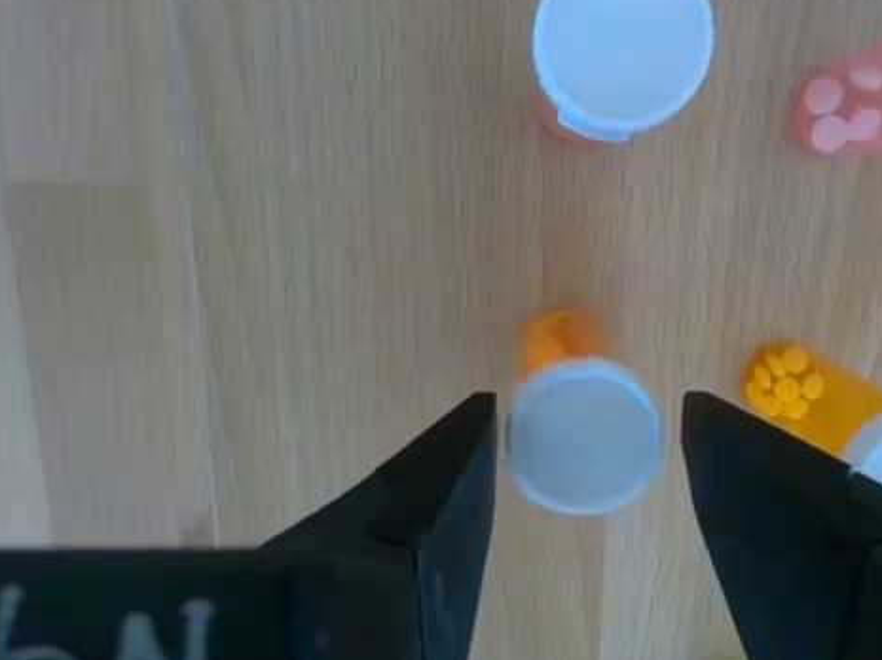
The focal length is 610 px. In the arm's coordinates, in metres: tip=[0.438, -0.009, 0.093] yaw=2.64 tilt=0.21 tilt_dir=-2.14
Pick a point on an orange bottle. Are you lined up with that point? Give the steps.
Orange bottle: at (556, 338)
Where the gripper would land: (585, 430)
Offset right in the picture ≈ -0.003 m
Offset up in the picture ≈ 0.010 m
Picture right, in the arm's axes = (cos(yaw), sin(yaw)) = (cos(2.64), sin(2.64)) = (-0.877, 0.481)
Picture up, in the arm's axes = (-sin(yaw), cos(yaw)) = (-0.481, -0.877)
Move = offset right * picture right + offset up * picture up = -0.003 * (-0.877, 0.481) + 0.010 * (-0.481, -0.877) = (-0.002, -0.010) m
New position = tip + move = (0.438, -0.009) + (-0.002, -0.010) = (0.436, -0.019) m
Distance to move = sqrt((-0.002)^2 + (-0.010)^2) = 0.010 m
Lined up (within 0.02 m)? 0.010 < 0.02, so yes
